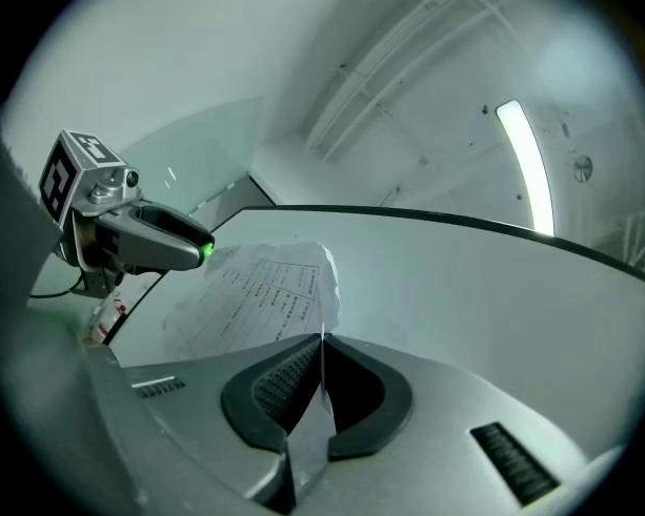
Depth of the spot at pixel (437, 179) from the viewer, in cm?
148.2 cm
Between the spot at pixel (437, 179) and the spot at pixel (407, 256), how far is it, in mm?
2038 mm
